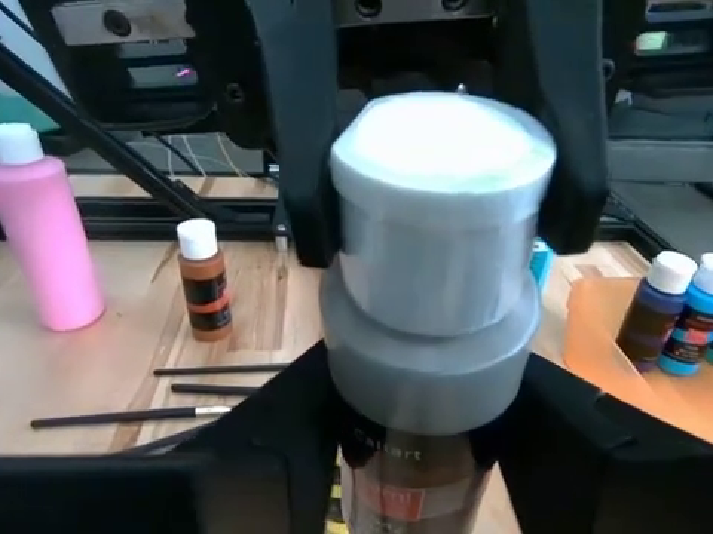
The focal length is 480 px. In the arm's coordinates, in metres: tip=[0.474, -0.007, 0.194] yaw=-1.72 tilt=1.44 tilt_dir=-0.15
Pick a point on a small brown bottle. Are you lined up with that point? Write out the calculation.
Small brown bottle: pixel (204, 279)
Spot straight below the gripper: below the image
Offset right in the image ≈ -0.136 m
Offset up in the image ≈ 0.231 m
Image right, in the arm's axes = (cos(yaw), sin(yaw)) = (cos(-1.72), sin(-1.72)) = (-0.149, -0.989)
Image up, in the arm's axes = (-sin(yaw), cos(yaw)) = (0.989, -0.149)
Move = offset right × image right + offset up × image up = -0.136 × (-0.149, -0.989) + 0.231 × (0.989, -0.149) = (0.249, 0.100) m
Target = tip + move = (0.474, -0.007) + (0.249, 0.100) = (0.723, 0.093) m
Distance to move = √(0.249² + 0.100²) = 0.268 m
Lined up (within 0.02 m)? 0.268 ≥ 0.02, so no
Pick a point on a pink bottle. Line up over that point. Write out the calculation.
Pink bottle: pixel (43, 236)
Spot straight below the gripper: below the image
Offset right in the image ≈ -0.252 m
Offset up in the image ≈ 0.234 m
Image right, in the arm's axes = (cos(yaw), sin(yaw)) = (cos(-1.72), sin(-1.72)) = (-0.149, -0.989)
Image up, in the arm's axes = (-sin(yaw), cos(yaw)) = (0.989, -0.149)
Move = offset right × image right + offset up × image up = -0.252 × (-0.149, -0.989) + 0.234 × (0.989, -0.149) = (0.269, 0.214) m
Target = tip + move = (0.474, -0.007) + (0.269, 0.214) = (0.743, 0.207) m
Distance to move = √(0.269² + 0.214²) = 0.344 m
Lined up before the move (within 0.02 m)? 0.344 ≥ 0.02, so no
